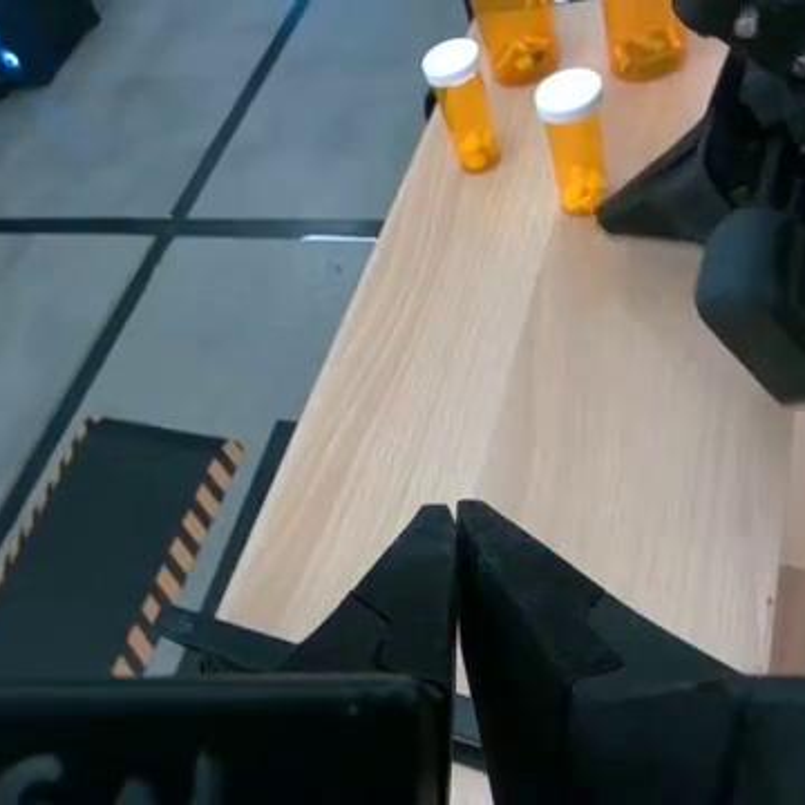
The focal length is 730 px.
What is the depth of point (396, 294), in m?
0.350
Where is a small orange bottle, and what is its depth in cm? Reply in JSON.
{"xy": [647, 34], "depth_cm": 35.7}
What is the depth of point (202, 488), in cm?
158.8
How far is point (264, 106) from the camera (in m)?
2.338
